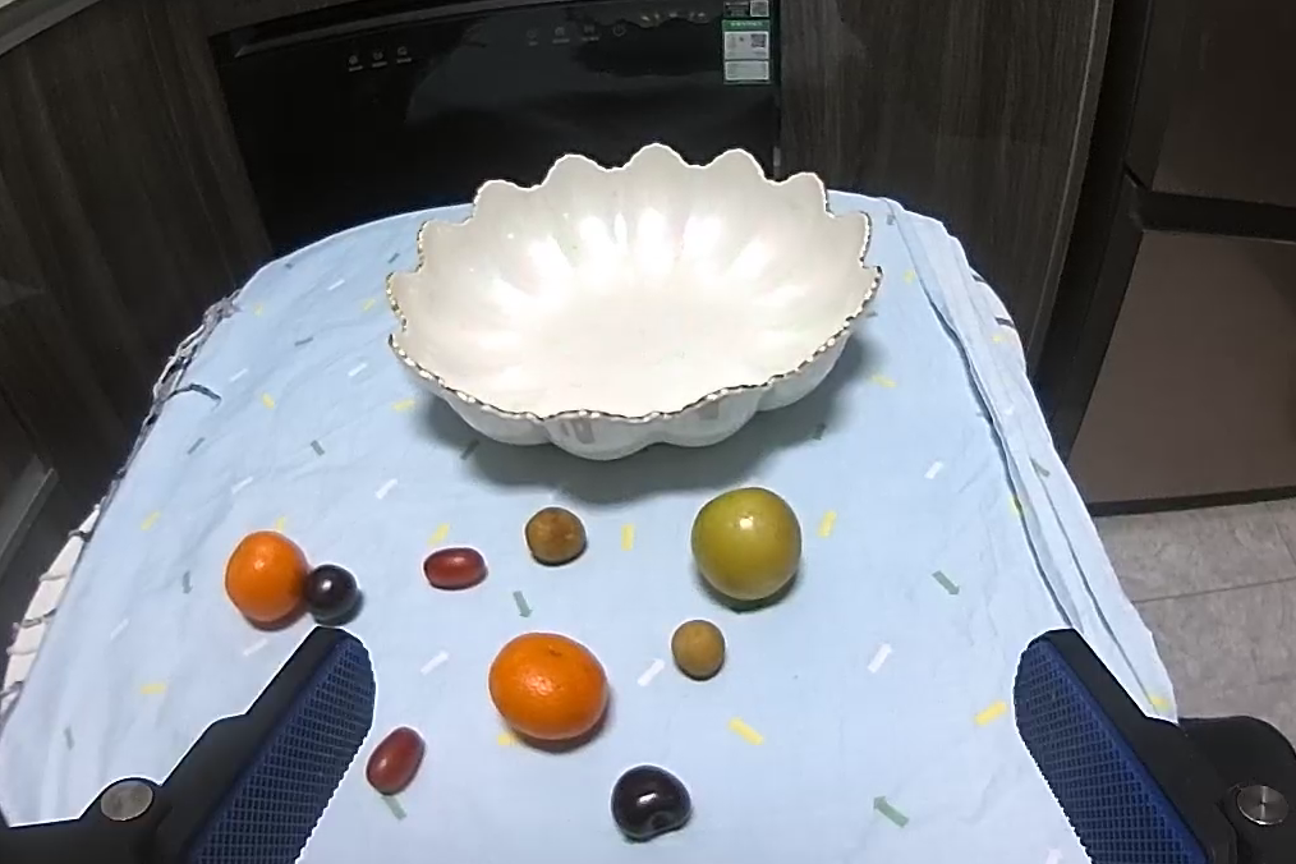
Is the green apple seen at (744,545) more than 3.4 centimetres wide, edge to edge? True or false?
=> True.
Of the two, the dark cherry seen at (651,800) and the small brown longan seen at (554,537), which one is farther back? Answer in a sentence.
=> Of the dark cherry seen at (651,800) and the small brown longan seen at (554,537), the more distant from the viewpoint is the small brown longan.
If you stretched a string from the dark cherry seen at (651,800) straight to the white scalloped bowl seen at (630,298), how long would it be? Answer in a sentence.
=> The dark cherry seen at (651,800) and the white scalloped bowl seen at (630,298) are 33.4 centimetres apart.
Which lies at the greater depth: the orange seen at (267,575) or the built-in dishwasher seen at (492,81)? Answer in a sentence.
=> Looking at the orange seen at (267,575) and the built-in dishwasher seen at (492,81), the one further back is the built-in dishwasher.
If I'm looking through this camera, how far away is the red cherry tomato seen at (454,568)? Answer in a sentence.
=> Seen from the camera, the red cherry tomato seen at (454,568) lies at a depth of 34.9 centimetres.
